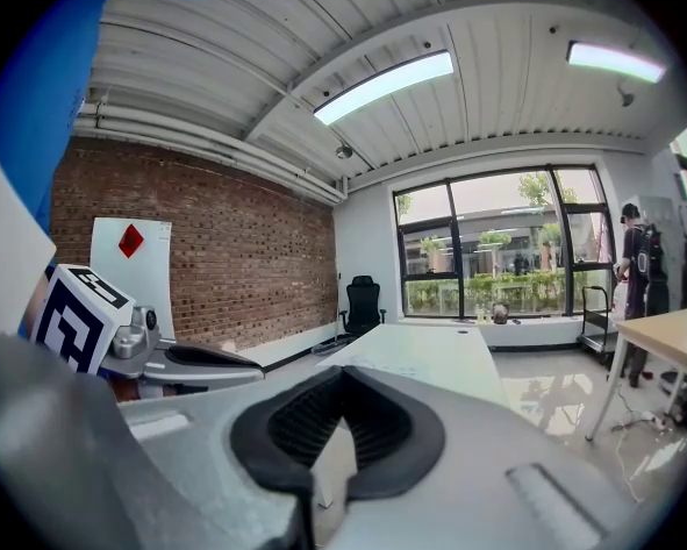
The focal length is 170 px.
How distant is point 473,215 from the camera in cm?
221.8

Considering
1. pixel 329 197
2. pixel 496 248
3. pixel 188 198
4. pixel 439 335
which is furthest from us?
pixel 329 197

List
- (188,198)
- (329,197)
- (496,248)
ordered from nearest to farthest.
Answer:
(188,198), (496,248), (329,197)

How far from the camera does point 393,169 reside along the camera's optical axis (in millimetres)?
2519

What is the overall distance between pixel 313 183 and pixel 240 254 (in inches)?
58.60

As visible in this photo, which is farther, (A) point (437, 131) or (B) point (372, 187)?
(B) point (372, 187)

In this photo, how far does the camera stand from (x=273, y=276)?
7.308ft

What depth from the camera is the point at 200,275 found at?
1512 mm

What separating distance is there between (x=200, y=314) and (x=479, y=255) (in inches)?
141.56

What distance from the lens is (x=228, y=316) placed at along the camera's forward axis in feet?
5.615

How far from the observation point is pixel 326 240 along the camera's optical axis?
3104 mm

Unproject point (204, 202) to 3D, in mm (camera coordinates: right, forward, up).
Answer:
(-1516, 1544, 795)

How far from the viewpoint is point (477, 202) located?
217.8cm

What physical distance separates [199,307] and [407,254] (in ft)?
9.745

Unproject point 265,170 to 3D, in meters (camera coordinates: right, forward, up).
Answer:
(-1.009, 1.987, 1.365)

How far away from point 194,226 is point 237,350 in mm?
1444

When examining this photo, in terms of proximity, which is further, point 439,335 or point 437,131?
point 437,131

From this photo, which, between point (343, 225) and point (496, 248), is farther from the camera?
point (343, 225)

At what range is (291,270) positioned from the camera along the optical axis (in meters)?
2.465

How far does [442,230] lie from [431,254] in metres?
0.403

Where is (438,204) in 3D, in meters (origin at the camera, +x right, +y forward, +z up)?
(1.533, 2.522, 1.154)

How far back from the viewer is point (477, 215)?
219.0 centimetres

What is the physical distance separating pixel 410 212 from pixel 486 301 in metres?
1.861
